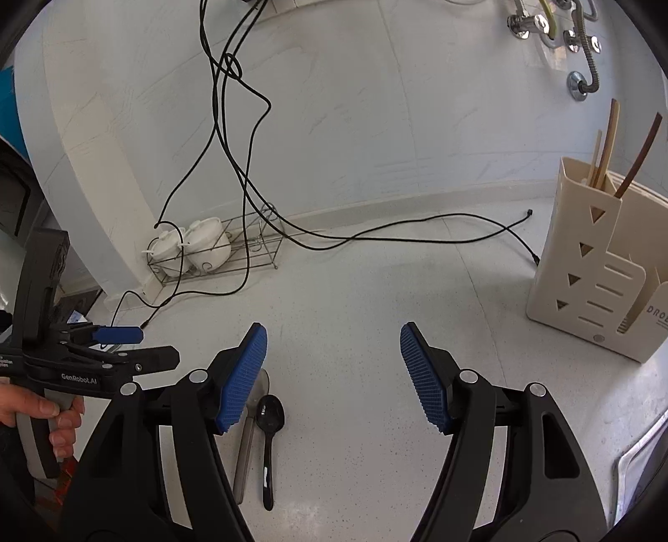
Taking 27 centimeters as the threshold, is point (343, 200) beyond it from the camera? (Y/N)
Y
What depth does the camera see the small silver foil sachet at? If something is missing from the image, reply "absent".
absent
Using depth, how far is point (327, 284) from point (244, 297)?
Measured in 3D, the distance from point (327, 284) to point (244, 297) is 14.2 centimeters.
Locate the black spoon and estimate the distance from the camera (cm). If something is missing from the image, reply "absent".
(269, 434), 21.4 centimeters
